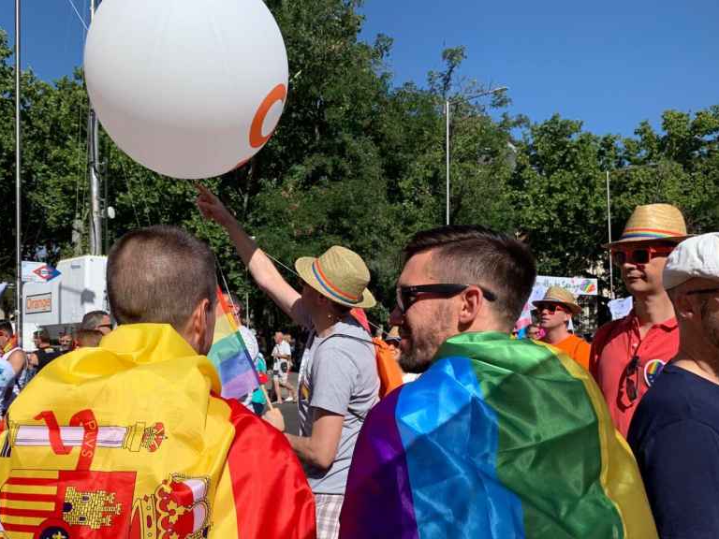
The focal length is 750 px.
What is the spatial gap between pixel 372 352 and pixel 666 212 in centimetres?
156

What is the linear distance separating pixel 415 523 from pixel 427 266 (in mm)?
770

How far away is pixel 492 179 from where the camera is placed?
112 ft

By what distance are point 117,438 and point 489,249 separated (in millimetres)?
1091

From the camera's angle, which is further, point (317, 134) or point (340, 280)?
point (317, 134)

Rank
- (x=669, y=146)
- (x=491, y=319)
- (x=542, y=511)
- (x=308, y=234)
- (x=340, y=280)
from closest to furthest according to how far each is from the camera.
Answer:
(x=542, y=511), (x=491, y=319), (x=340, y=280), (x=308, y=234), (x=669, y=146)

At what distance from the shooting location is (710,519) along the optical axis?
183cm

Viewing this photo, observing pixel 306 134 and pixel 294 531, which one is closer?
pixel 294 531

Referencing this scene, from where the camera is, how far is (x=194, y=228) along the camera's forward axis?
27.0m

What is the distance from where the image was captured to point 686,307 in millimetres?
2307

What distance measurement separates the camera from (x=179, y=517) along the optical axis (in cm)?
173

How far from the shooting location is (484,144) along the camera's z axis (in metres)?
36.7

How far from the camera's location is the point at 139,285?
2.14m

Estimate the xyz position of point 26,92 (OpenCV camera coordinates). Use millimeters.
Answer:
(-15120, -8070, 33323)

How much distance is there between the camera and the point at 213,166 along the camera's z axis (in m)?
3.78

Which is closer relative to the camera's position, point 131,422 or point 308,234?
point 131,422

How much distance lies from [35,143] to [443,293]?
34640 millimetres

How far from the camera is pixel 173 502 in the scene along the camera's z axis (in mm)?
1741

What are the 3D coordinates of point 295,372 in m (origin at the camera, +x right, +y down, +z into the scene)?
(-2.31, 3.71, 26.92)

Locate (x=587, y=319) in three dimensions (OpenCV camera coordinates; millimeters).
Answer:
(13168, 2902, 44523)

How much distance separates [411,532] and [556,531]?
0.30 metres

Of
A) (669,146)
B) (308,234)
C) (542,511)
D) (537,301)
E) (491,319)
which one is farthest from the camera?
(669,146)

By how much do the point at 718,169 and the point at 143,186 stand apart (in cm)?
3381
